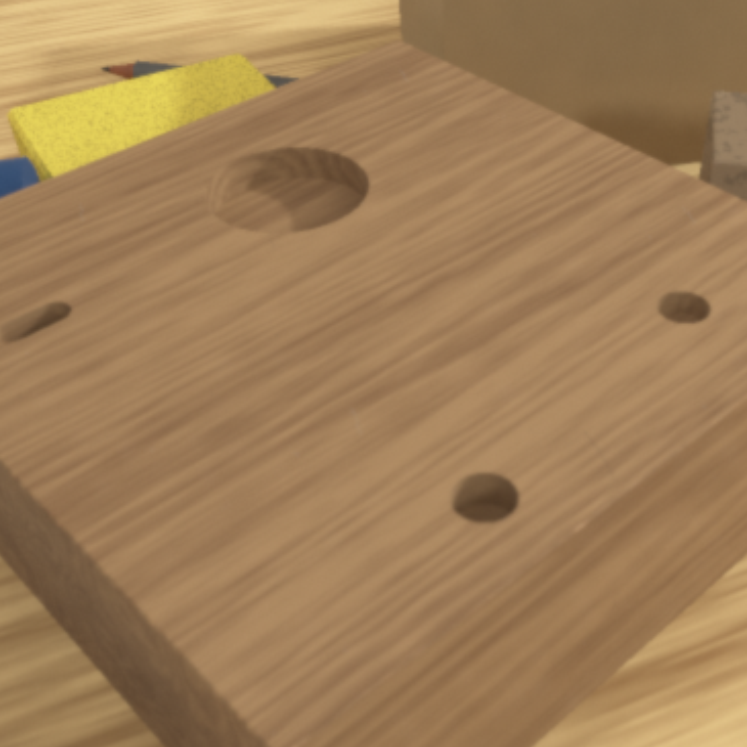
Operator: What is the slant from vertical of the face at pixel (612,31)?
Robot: 0°
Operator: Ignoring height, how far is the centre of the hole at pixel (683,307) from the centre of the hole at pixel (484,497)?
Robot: 8.3 centimetres
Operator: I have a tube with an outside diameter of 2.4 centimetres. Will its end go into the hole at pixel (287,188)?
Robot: yep
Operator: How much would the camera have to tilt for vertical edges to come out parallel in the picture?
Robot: 40°
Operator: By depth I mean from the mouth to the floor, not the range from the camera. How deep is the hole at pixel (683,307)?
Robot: 0.7 centimetres
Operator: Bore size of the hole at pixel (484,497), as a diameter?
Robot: 1.5 centimetres
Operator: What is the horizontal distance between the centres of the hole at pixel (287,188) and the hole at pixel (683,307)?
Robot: 12.2 centimetres
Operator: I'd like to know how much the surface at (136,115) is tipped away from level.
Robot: 0°
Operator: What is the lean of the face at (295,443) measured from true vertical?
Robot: 90°
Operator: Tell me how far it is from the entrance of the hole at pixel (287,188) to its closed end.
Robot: 1.0 centimetres
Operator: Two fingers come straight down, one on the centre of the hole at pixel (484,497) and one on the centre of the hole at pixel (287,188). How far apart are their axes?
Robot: 13.6 centimetres
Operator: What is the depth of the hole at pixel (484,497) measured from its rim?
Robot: 1.0 centimetres
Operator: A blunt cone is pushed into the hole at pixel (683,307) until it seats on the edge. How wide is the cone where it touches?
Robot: 1.4 centimetres
